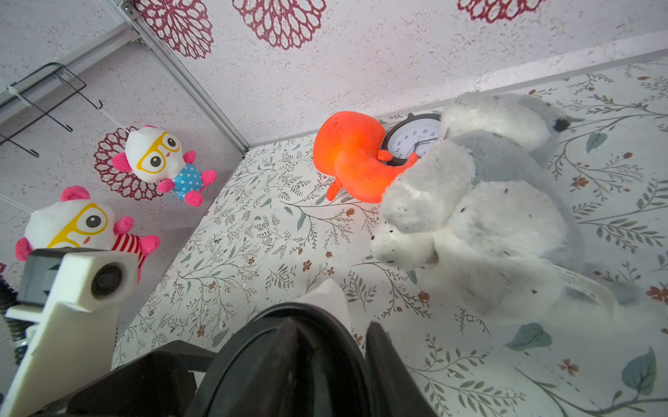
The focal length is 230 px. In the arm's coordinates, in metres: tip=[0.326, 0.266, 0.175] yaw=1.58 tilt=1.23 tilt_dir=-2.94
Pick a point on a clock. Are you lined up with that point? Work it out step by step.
Clock: pixel (416, 133)
Going straight down, the gripper lands at: (339, 340)
Gap right in the picture ≈ 0.069 m
Gap up in the picture ≈ 0.307 m
Picture right, in the arm's axes = (cos(yaw), sin(yaw)) = (cos(1.58), sin(1.58)) = (-0.009, 1.000)
Picture up, in the arm's axes = (-sin(yaw), cos(yaw)) = (-1.000, -0.009)
Move = gap right * picture right + gap up * picture up = 0.069 * (-0.009, 1.000) + 0.307 * (-1.000, -0.009) = (-0.308, 0.066) m
Goal = tip + move = (0.326, 0.266) + (-0.308, 0.066) = (0.018, 0.332) m
Distance to move = sqrt((-0.308)^2 + 0.066^2) = 0.315 m
Lined up (within 0.02 m)? 0.315 >= 0.02, so no
